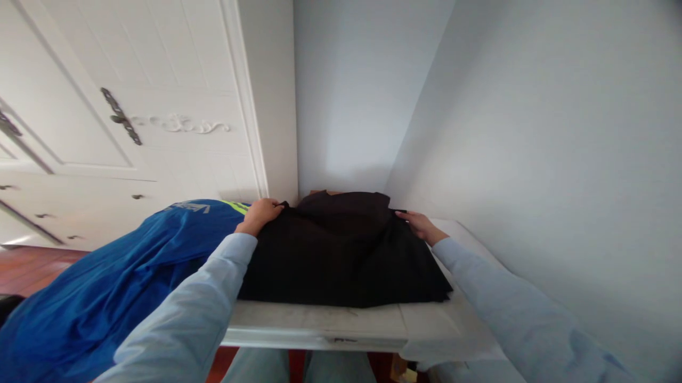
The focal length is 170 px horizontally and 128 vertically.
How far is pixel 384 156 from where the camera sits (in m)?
1.306

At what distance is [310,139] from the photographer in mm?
1221

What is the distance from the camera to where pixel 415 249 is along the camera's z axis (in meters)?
0.397

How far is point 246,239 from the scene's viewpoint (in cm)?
31.2

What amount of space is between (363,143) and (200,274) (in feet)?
4.083

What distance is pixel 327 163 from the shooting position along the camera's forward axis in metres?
1.310

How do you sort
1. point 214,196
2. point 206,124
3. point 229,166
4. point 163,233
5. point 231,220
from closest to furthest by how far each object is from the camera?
point 163,233 → point 231,220 → point 206,124 → point 229,166 → point 214,196

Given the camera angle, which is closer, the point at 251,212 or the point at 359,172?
the point at 251,212

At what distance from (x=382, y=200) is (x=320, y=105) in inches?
41.61

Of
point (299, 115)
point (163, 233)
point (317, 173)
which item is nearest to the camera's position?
point (163, 233)

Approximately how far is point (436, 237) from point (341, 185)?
41.91 inches

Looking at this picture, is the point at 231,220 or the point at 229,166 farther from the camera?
the point at 229,166

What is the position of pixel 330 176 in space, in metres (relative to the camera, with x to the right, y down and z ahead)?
(-0.063, -0.178, 1.367)

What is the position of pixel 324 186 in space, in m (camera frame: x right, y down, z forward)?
(-0.116, -0.063, 1.397)

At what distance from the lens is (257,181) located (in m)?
0.724

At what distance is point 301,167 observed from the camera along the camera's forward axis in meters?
1.330

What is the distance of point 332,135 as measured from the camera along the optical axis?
120.8 centimetres

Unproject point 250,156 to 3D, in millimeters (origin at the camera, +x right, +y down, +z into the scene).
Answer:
(-345, -187, 651)

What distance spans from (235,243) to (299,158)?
1107 millimetres

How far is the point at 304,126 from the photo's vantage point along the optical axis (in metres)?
1.171

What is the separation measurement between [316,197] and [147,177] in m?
0.863

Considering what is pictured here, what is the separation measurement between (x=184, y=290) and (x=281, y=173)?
1.100 m
